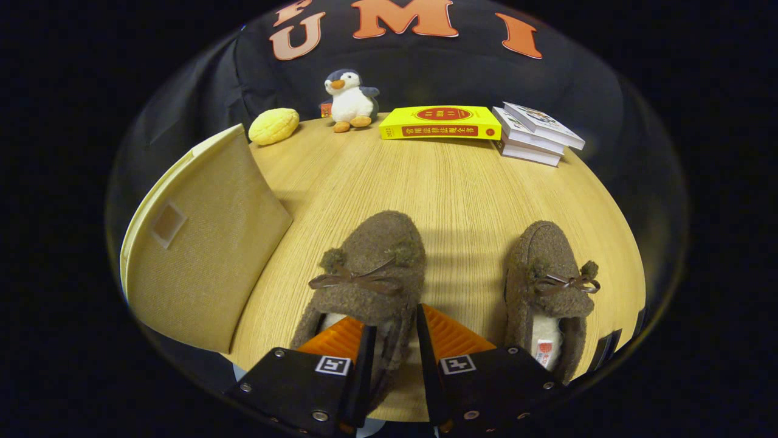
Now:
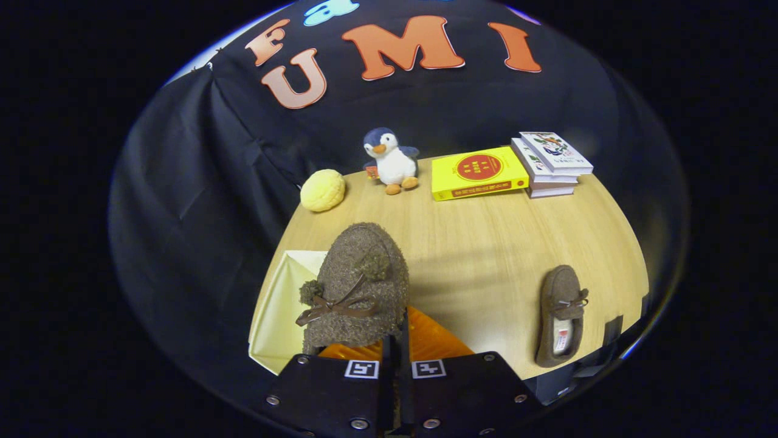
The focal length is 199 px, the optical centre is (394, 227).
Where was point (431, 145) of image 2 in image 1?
[403, 99]
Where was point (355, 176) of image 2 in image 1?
[315, 121]
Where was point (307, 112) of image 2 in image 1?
[294, 63]
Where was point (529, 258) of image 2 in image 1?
[492, 213]
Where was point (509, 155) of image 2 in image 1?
[483, 111]
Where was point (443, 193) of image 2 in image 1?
[391, 129]
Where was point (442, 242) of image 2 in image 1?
[367, 176]
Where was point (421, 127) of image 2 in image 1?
[397, 82]
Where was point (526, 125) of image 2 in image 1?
[514, 101]
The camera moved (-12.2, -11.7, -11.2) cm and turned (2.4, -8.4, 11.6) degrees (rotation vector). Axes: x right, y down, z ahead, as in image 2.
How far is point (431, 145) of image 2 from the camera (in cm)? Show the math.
Same point in image 1: (403, 99)
Lens distortion: too large to triangulate
Depth by eye ≈ 69.3 cm
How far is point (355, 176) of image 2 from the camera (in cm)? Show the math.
Same point in image 1: (315, 121)
Lens distortion: too large to triangulate
Depth by eye ≈ 72.5 cm
